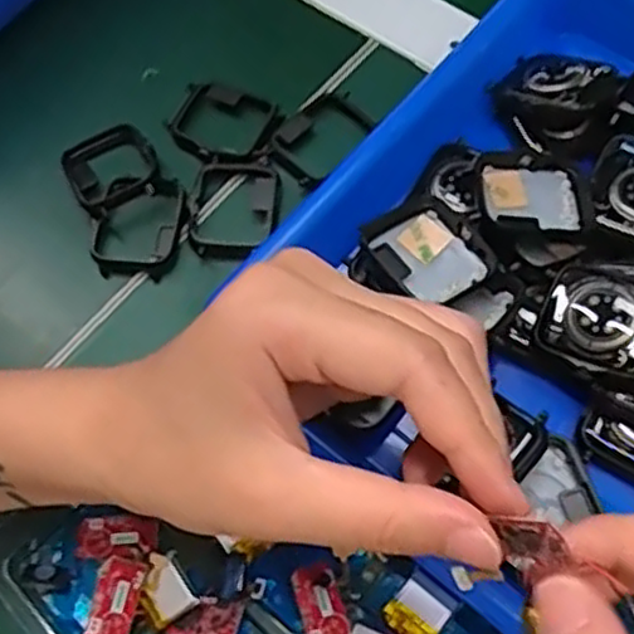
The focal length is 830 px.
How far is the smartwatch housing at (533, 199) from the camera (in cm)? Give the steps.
Edge pixels: (477, 201), (588, 202)
Actual span ≈ 4.1 cm
Span in the image = √((588 - 477)² + (202 - 201)²) = 111 px
Distance = focal length × actual span / span in the image = 830 × 4.1 / 111 = 30.7 cm
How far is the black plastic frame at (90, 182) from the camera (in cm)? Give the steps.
Edge pixels: (71, 190), (153, 146)
Actual span ≈ 4.0 cm
Span in the image = √((153 - 71)² + (190 - 146)²) = 93 px
Distance = focal length × actual span / span in the image = 830 × 4.0 / 93 = 35.7 cm
